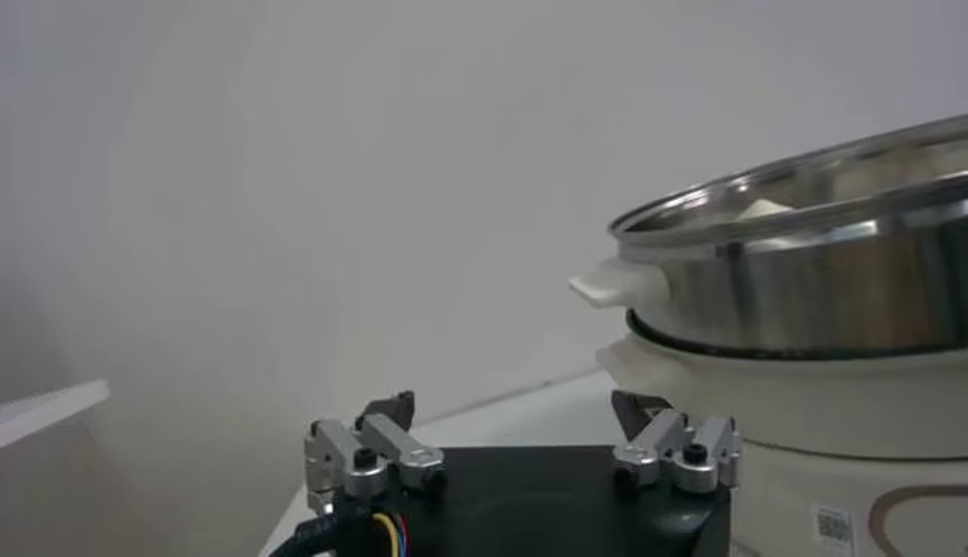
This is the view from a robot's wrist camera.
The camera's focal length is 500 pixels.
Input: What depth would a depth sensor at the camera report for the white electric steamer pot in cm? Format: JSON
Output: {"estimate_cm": 23.0}
